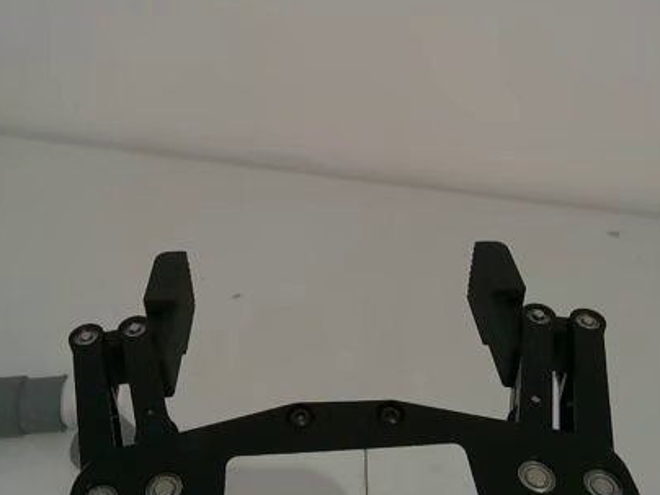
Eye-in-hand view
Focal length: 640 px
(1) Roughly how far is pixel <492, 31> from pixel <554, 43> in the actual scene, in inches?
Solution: Roughly 1.5 inches in a straight line.
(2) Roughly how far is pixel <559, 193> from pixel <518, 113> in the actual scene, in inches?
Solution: Roughly 2.9 inches in a straight line.
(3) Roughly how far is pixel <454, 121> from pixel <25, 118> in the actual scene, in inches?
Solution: Roughly 13.4 inches in a straight line.
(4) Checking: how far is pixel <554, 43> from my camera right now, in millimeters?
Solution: Its depth is about 398 millimeters.
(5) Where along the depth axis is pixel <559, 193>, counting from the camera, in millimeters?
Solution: 466 millimeters from the camera.
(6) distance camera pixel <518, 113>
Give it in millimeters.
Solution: Close to 432 millimeters.
